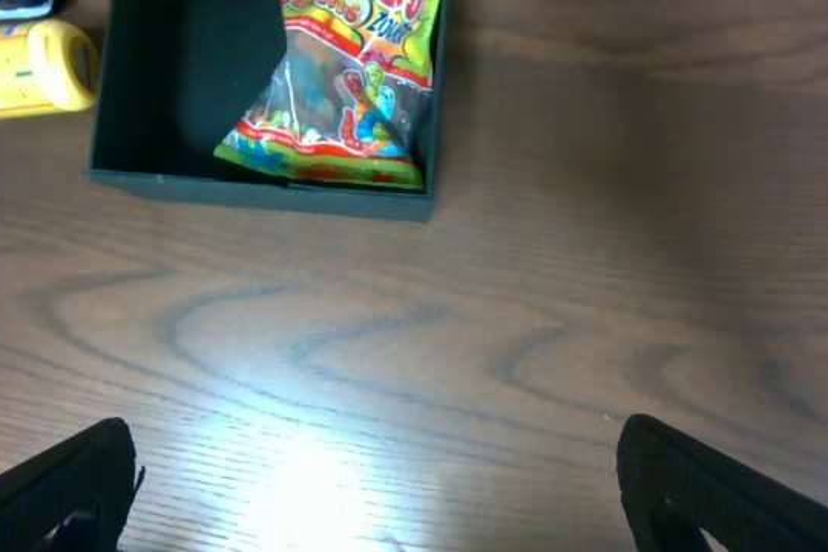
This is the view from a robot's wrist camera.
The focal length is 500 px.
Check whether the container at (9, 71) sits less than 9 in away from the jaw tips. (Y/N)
N

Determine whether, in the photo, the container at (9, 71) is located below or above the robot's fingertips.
above

